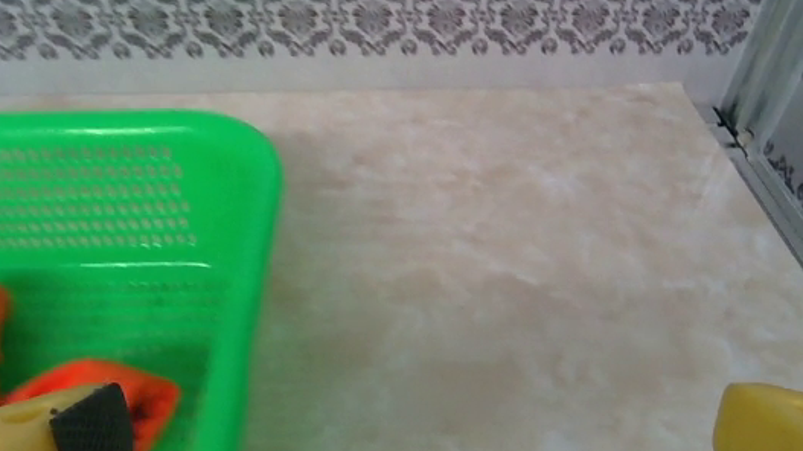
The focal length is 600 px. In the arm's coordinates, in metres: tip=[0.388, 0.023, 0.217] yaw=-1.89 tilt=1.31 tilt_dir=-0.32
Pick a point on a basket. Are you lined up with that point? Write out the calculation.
Basket: at (122, 226)
Spot straight below the gripper: below the image
Gap right in the image ≈ -0.177 m
Gap up in the image ≈ 0.212 m
Image right, in the arm's axes = (cos(yaw), sin(yaw)) = (cos(-1.89), sin(-1.89)) = (-0.314, -0.949)
Image up, in the arm's axes = (-sin(yaw), cos(yaw)) = (0.949, -0.314)
Move = gap right * image right + gap up * image up = -0.177 * (-0.314, -0.949) + 0.212 * (0.949, -0.314) = (0.257, 0.101) m
Goal = tip + move = (0.388, 0.023) + (0.257, 0.101) = (0.645, 0.124) m
Distance to move = sqrt(0.257^2 + 0.101^2) = 0.276 m
Lined up (within 0.02 m)? 0.276 >= 0.02, so no
